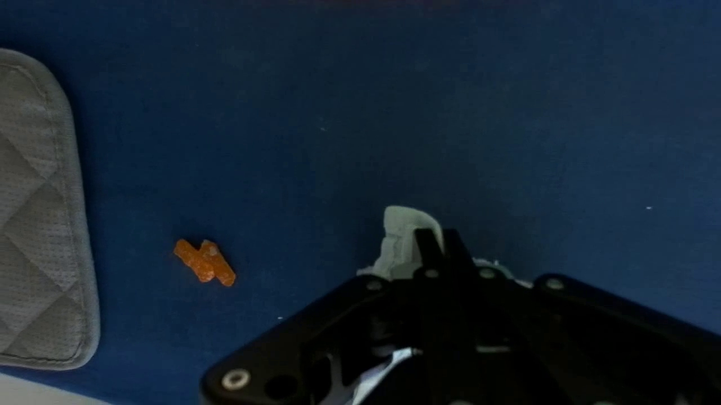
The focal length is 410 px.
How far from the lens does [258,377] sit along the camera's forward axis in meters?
0.086

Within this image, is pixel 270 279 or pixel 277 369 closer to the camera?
pixel 277 369

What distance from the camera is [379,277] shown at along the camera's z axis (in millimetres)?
125

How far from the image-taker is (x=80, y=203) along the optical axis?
249 mm

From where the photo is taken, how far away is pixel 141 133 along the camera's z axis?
0.802 feet

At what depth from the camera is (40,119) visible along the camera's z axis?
0.762ft

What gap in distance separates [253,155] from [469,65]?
0.130 m

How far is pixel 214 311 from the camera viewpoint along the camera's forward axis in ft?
0.890

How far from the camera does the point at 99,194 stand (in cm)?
25.8

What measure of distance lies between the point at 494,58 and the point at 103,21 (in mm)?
213

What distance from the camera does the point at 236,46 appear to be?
0.225 metres

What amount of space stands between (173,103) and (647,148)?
26.1 centimetres

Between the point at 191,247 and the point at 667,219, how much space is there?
0.901 feet

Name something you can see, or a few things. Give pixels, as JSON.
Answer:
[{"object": "cloth", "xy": [399, 237]}]

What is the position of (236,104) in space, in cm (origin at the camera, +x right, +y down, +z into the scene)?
(-7.1, -5.7, 23.4)

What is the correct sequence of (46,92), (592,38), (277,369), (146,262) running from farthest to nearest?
(146,262), (46,92), (592,38), (277,369)

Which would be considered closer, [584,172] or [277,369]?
[277,369]

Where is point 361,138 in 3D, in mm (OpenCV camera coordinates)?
(-1, -37, 231)
